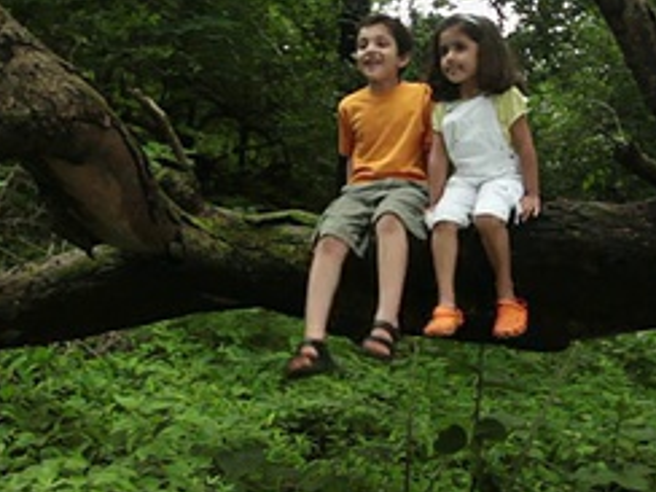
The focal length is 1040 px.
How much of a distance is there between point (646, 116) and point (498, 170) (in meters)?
5.85

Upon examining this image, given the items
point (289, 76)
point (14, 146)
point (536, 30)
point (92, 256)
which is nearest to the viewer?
point (14, 146)

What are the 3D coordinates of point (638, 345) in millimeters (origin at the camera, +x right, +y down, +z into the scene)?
(2519, 803, 8329)

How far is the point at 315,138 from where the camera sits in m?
9.22

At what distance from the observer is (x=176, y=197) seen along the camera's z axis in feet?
13.7

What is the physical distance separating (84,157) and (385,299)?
113 cm

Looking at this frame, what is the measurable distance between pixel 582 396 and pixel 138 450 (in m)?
3.80

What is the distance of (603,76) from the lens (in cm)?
955

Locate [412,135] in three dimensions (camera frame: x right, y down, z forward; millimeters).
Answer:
(334, -431, 4036)

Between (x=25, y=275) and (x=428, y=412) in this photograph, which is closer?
(x=25, y=275)

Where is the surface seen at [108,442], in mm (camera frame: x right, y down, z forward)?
(-809, 727, 3959)

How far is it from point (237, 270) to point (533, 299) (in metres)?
1.13

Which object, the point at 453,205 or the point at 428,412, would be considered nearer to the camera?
the point at 453,205

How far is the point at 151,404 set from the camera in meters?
4.39

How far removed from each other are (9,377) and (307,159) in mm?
5061

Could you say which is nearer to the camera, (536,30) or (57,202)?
(57,202)

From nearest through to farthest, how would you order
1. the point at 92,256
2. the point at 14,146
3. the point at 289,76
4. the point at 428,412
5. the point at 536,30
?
1. the point at 14,146
2. the point at 92,256
3. the point at 428,412
4. the point at 289,76
5. the point at 536,30

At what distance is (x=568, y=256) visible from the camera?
12.2 ft

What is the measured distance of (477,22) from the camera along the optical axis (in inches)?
155

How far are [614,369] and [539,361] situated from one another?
561 millimetres

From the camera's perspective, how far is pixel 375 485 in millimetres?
4113

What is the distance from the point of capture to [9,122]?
329 centimetres

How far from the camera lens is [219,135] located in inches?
377
